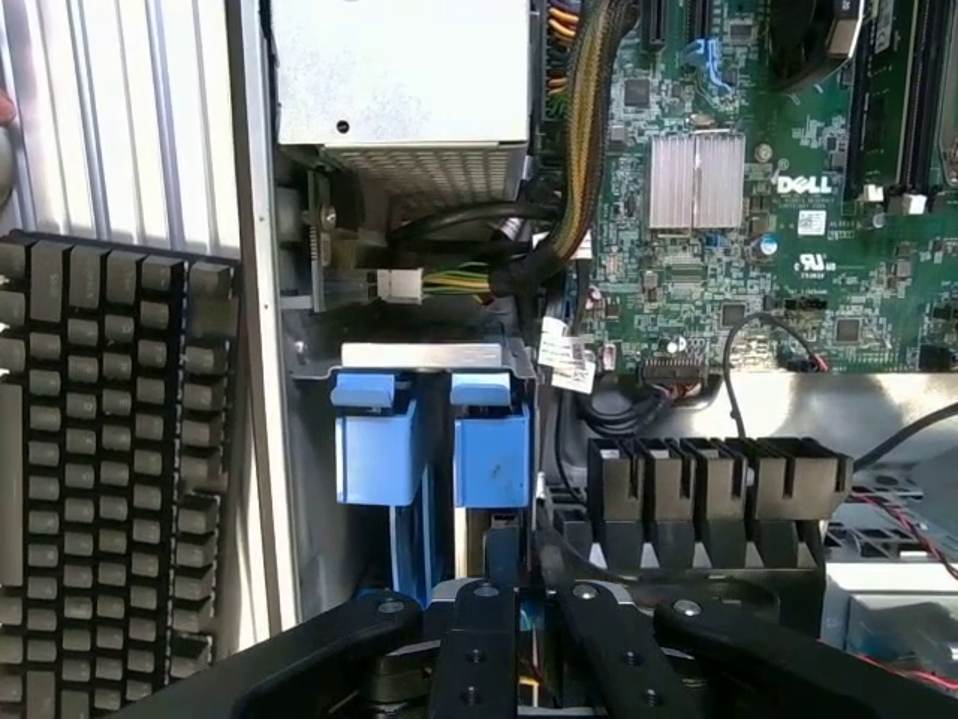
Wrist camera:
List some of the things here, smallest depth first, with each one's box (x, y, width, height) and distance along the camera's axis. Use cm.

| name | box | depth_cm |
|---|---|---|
| black yellow cable bundle | [427, 0, 211, 297] | 19.9 |
| black cooling fan | [769, 0, 98, 91] | 22.6 |
| black plastic bracket | [681, 439, 66, 129] | 23.2 |
| black plastic bracket | [635, 440, 63, 129] | 23.2 |
| black plastic bracket | [588, 439, 57, 133] | 23.5 |
| black plastic bracket | [554, 505, 39, 52] | 23.8 |
| silver heatsink | [648, 132, 97, 99] | 27.8 |
| green motherboard | [584, 0, 374, 373] | 28.9 |
| black computer keyboard | [0, 234, 238, 485] | 29.5 |

